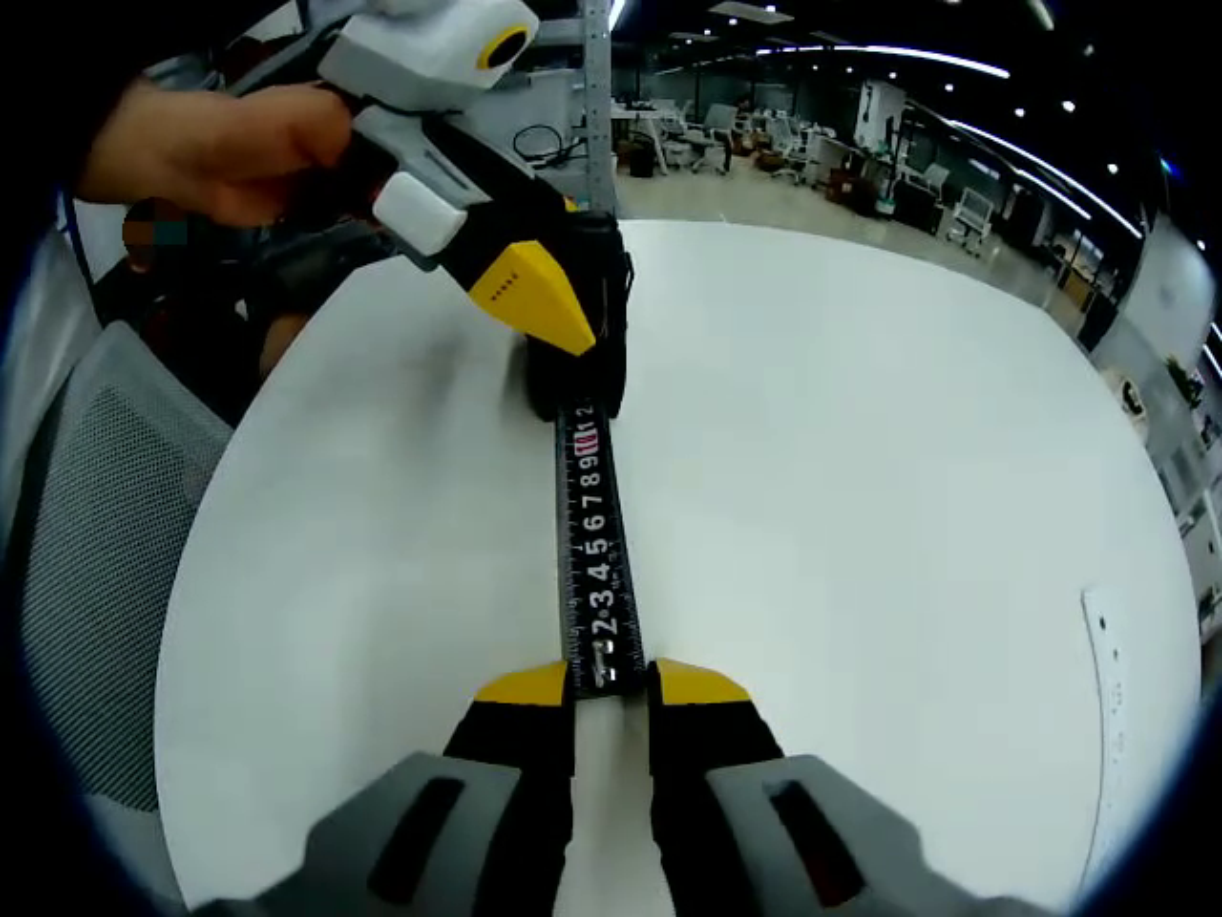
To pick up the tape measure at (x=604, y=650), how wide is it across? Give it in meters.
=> 0.023
